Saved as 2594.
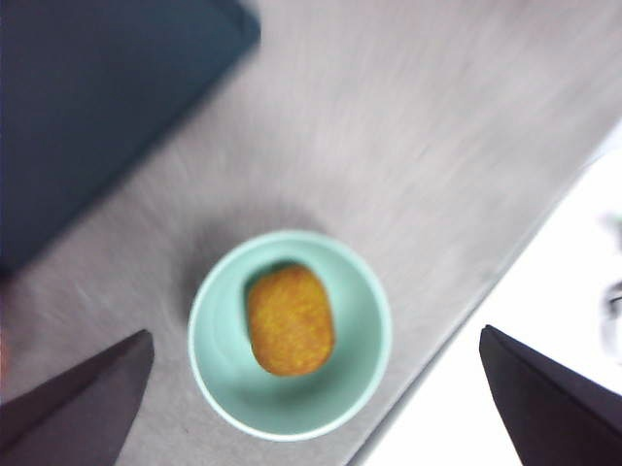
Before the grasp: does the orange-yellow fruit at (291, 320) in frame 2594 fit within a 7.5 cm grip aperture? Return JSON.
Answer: {"result": true}
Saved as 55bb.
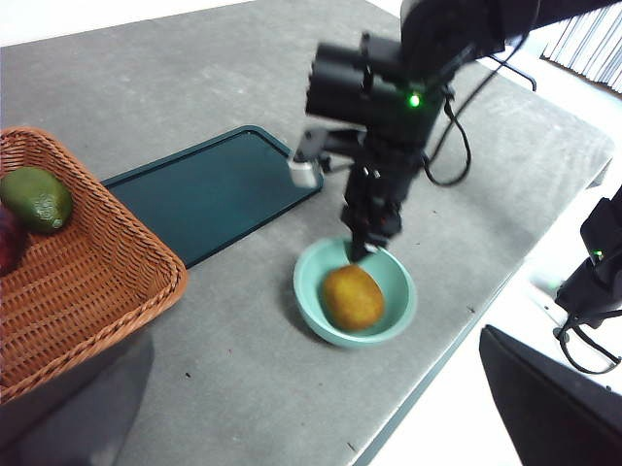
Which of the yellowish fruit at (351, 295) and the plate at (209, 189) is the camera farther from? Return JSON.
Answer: {"result": "plate"}
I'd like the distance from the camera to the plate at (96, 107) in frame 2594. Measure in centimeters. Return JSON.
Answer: {"result_cm": 32.2}
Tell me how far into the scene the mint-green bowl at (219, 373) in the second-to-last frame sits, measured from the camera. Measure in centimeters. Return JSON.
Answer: {"result_cm": 28.3}
